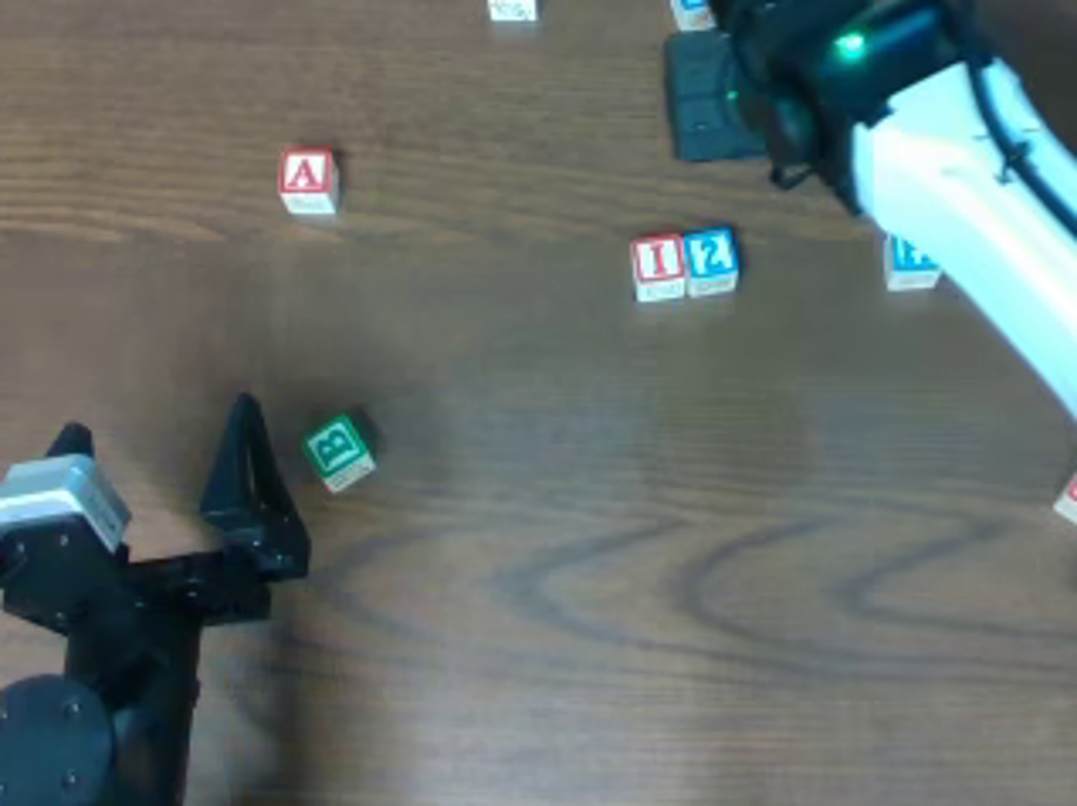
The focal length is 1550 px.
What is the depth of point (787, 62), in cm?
61.2
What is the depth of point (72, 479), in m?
0.76
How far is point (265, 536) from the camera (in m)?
0.69
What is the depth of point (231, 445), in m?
0.71
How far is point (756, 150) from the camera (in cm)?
77.9
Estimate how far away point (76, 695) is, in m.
0.59
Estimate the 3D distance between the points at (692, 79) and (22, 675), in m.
0.41
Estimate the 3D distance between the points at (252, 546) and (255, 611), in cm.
3.7
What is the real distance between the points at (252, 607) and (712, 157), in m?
0.31
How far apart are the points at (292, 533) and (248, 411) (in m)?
0.06
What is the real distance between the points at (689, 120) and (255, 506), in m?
0.28
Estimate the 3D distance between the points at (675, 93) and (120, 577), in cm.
34.5
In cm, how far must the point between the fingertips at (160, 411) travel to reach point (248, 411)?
5.2
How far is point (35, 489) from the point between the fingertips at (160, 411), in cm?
6.7
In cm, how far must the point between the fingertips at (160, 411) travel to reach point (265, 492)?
6.9
